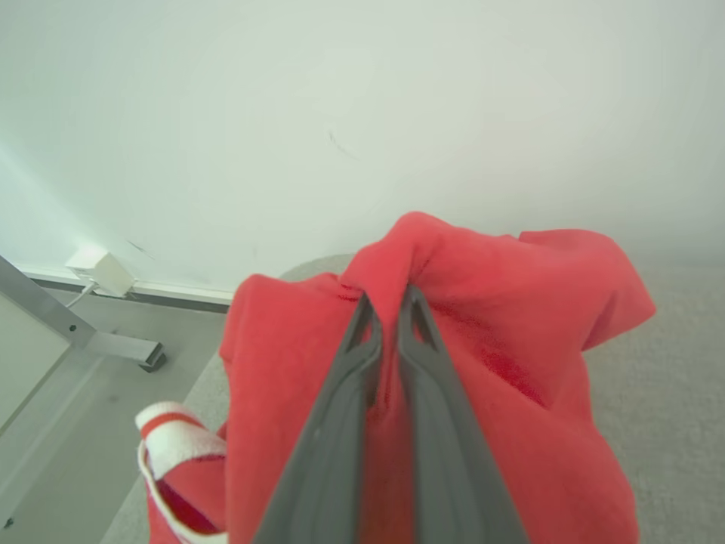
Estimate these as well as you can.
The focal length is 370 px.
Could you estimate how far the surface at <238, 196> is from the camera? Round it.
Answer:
Approx. 18 in
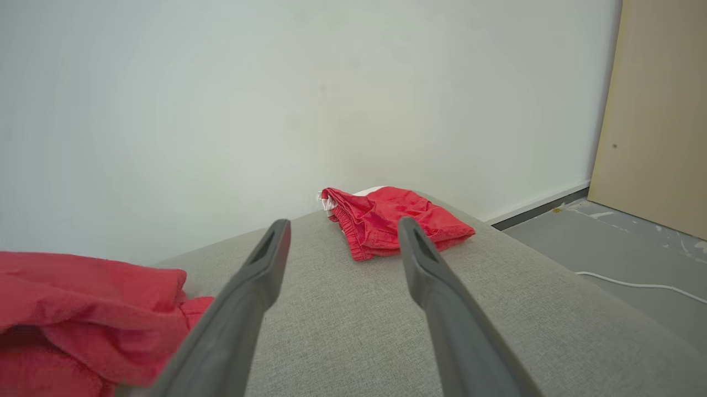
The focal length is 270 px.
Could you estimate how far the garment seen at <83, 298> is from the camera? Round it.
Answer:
Approx. 7 in
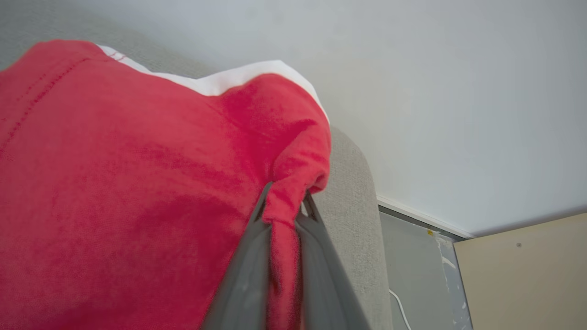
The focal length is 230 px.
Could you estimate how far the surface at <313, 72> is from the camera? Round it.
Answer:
Approx. 15 in
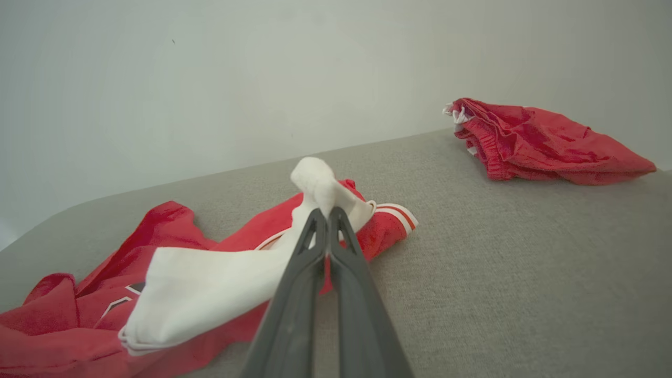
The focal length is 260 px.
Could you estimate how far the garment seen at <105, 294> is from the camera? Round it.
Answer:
Approx. 9 in
